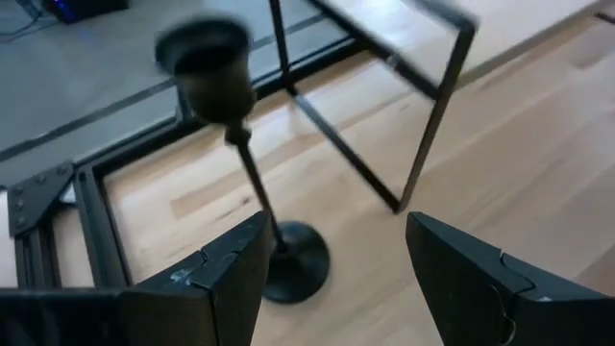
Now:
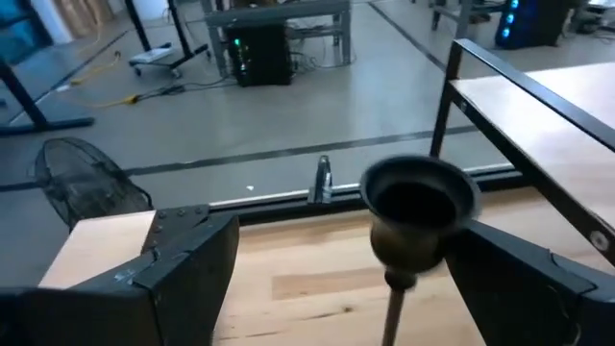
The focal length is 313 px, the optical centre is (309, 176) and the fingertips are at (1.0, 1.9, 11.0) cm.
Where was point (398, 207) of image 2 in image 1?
[197, 67]
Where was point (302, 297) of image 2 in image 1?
[203, 207]
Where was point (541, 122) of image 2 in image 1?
out of view
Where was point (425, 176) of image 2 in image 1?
[207, 35]
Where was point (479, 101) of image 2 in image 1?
out of view
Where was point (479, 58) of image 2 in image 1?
out of view
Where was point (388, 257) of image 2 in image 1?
[213, 112]
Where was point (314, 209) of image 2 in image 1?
[185, 126]
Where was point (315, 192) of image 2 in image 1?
[182, 109]
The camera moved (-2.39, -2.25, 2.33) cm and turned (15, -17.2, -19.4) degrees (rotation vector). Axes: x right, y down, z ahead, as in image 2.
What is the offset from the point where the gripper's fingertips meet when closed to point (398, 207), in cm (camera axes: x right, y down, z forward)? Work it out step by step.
Same point in image 1: (197, 67)
Lens distortion: small
Corrected for the turn = (197, 67) rotated by (-15, 17.2, 19.4) degrees = (322, 142)
Shift in x = 322 − 398 = -76 px
Pixels from centre = 322 − 309 = 13 px
Depth = (focal length × move right − pixels from centre × move ahead) ÷ shift = (313 × (-2.39) − 13 × 2.33) ÷ (-76) = (-748.07 − 30.29) ÷ (-76) = -778.36 ÷ (-76) = 10.2 cm
Right of the camera = (x − centre x) × depth ÷ focal length = (398 − 309) × 10.2 ÷ 313 = 2.9 cm
Down from the camera = (y − centre y) × depth ÷ focal length = (207 − 176) × 10.2 ÷ 313 = 1.0 cm
From the fingertips = (right, down, depth) − fingertips = (2.9, 1.0, 10.2) − (1.0, 1.9, 11.0) = (1.9, -0.9, -0.8) cm
If I closed now, would that point be between the fingertips? maybe
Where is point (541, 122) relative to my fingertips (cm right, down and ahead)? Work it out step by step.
Same point in image 1: out of view, so can't triangulate
Depth ≈ 21.4 cm
Right of the camera ≈ 16.1 cm
Down from the camera ≈ -3.7 cm
From the fingertips = (right, down, depth) − fingertips = (16.1, -3.7, 21.4) − (1.0, 1.9, 11.0) = (15.1, -5.6, 10.4) cm
If I closed now, would that point be between the fingertips? no
